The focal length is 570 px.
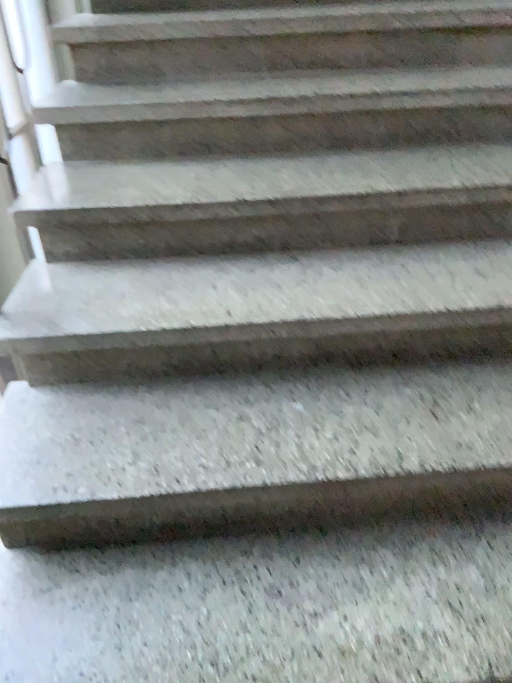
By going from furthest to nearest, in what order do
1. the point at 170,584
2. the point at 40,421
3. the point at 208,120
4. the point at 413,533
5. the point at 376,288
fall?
the point at 208,120, the point at 376,288, the point at 40,421, the point at 413,533, the point at 170,584

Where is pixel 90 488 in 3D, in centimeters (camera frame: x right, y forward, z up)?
(-31, 107, -29)

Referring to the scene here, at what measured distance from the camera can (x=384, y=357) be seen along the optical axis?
1.34 m

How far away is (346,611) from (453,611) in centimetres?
19

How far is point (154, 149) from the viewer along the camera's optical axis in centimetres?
165

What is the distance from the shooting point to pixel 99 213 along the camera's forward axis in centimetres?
140

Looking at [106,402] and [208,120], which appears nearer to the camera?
[106,402]

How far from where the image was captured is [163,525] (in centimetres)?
115

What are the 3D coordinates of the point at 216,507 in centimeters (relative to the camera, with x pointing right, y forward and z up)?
(-7, 108, -33)

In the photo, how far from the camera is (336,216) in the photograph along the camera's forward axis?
145 cm

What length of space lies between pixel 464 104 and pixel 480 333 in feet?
2.33

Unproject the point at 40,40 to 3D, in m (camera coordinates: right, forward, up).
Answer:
(-0.65, 1.74, 0.89)

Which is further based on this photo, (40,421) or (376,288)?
(376,288)

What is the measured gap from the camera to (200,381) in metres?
1.34

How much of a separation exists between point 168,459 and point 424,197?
894 millimetres

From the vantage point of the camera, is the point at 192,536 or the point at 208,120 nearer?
the point at 192,536

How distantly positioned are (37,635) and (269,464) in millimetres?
503

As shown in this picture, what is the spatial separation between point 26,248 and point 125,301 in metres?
0.97

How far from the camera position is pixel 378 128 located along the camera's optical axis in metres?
1.63

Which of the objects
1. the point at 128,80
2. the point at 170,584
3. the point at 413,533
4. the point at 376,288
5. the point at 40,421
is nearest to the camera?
the point at 170,584

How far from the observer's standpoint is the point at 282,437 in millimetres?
1162

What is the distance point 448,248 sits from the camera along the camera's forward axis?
1502 millimetres

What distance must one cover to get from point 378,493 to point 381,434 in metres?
0.12
